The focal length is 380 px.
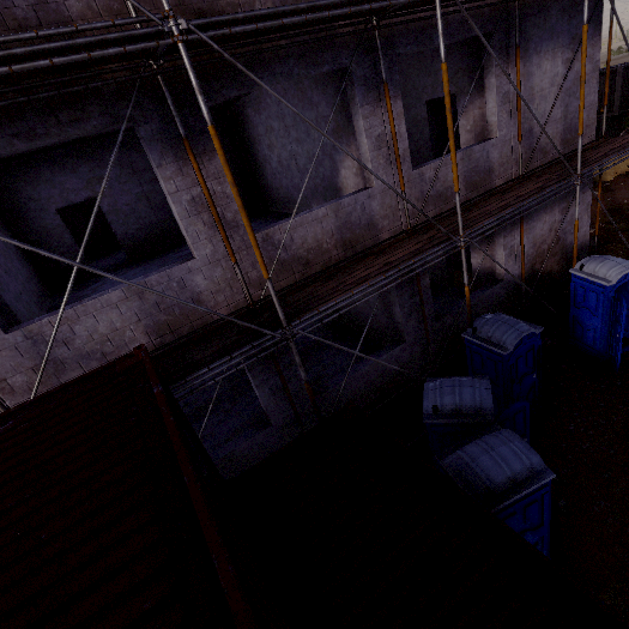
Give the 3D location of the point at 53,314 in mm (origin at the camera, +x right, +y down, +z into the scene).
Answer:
(-3979, 11, 6131)

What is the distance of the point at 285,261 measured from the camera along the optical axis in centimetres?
766

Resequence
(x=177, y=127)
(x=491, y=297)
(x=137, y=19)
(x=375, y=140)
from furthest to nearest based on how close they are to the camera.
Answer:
(x=491, y=297) → (x=375, y=140) → (x=177, y=127) → (x=137, y=19)

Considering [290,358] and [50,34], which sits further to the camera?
[290,358]

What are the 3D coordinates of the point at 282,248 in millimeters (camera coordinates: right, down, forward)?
(-613, -1271, 7553)

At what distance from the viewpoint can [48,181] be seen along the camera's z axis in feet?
39.7

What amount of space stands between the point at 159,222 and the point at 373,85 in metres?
9.10

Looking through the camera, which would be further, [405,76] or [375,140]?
[405,76]

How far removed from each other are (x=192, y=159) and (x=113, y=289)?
2.45m

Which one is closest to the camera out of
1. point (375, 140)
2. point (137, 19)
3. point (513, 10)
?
point (137, 19)

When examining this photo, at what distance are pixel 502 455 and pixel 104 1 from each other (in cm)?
816

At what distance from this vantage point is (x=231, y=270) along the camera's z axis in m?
7.19

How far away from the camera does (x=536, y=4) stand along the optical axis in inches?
355

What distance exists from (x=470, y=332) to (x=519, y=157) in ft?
16.8

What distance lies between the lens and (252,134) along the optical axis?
1335 centimetres

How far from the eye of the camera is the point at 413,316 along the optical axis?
9.80m

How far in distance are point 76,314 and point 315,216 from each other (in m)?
4.47

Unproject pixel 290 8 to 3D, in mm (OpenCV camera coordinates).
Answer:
(-283, -3762, 4876)

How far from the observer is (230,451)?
26.9 ft

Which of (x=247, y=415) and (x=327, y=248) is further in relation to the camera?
(x=247, y=415)

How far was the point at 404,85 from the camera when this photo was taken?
469 inches

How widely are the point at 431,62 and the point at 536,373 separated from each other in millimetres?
8858

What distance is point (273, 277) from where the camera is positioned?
7625mm
